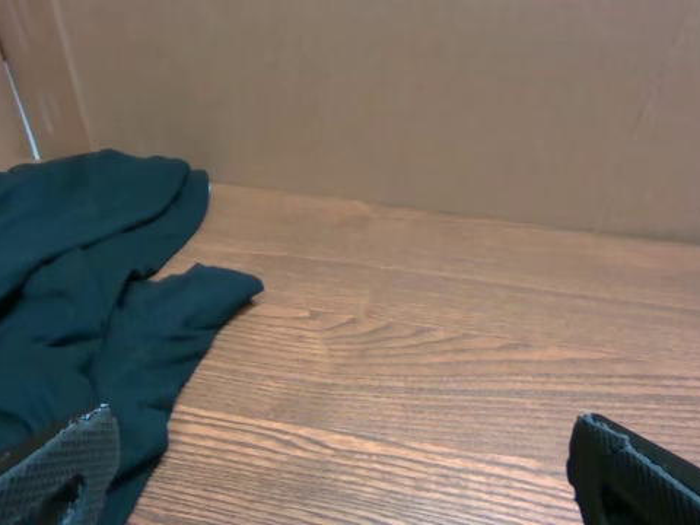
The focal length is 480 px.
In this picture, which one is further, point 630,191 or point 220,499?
point 630,191

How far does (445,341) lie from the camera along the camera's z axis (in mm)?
378

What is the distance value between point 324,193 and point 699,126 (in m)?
0.435

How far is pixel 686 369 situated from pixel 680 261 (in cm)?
21.2

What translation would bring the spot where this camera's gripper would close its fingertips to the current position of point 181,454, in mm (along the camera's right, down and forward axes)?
(-96, 77, 176)

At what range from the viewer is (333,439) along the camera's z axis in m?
0.289

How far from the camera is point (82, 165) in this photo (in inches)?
21.51

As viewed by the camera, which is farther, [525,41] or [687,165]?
[687,165]

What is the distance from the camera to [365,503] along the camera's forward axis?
255 millimetres

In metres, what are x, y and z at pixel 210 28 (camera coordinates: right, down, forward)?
(-0.155, -0.260, 0.522)

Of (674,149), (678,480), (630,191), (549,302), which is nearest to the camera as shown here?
(678,480)

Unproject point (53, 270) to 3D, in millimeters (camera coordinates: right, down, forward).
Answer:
(-237, 6, 375)

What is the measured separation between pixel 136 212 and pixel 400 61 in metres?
0.324

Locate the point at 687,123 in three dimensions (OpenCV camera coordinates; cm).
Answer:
(37.1, -15.3, 51.8)

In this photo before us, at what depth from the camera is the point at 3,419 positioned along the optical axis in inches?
10.14

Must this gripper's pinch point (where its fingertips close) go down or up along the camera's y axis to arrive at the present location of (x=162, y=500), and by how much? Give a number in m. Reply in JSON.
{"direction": "down", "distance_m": 0.091}

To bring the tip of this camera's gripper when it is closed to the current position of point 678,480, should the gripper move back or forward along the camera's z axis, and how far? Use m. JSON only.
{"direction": "back", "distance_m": 0.029}

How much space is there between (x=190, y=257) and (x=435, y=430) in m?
0.285

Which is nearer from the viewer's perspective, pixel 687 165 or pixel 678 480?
pixel 678 480

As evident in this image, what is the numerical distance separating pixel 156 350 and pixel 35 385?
0.237 feet

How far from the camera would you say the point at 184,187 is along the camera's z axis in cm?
56.0

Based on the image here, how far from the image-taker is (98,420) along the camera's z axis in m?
0.088

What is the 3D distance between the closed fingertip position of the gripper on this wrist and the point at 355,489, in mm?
191

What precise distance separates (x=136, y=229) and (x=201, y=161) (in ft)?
0.592

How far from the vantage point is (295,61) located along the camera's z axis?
20.93 inches

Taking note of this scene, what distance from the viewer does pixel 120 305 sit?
35.4 cm

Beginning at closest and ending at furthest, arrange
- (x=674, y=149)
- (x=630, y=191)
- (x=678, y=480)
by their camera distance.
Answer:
1. (x=678, y=480)
2. (x=674, y=149)
3. (x=630, y=191)
